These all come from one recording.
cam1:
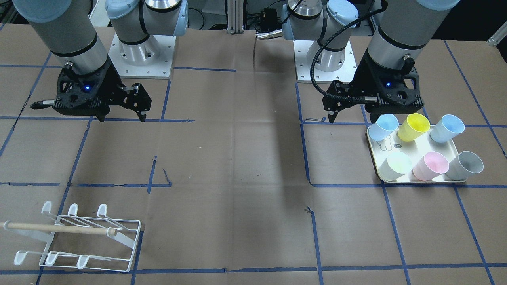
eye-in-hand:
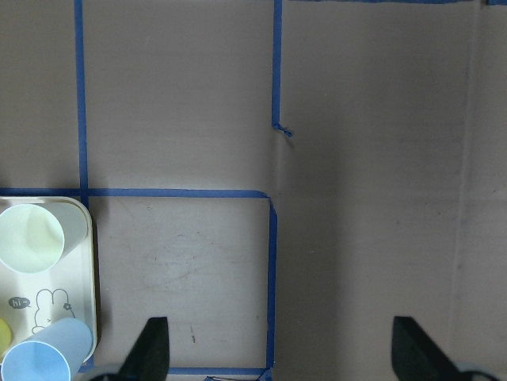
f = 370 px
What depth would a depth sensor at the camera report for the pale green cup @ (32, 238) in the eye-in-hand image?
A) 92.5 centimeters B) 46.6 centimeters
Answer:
B
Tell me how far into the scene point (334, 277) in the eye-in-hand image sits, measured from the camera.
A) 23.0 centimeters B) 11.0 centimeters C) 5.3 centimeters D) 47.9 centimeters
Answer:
D
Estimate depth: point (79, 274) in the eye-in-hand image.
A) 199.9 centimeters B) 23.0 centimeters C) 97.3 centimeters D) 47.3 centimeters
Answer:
D
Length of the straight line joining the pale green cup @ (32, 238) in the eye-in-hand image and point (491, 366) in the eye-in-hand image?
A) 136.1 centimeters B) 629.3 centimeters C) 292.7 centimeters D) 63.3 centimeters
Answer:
D
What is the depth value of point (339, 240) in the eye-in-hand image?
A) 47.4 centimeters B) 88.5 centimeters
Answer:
A
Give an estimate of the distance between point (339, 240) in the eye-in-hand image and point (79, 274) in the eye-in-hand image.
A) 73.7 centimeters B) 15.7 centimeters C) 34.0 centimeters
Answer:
C
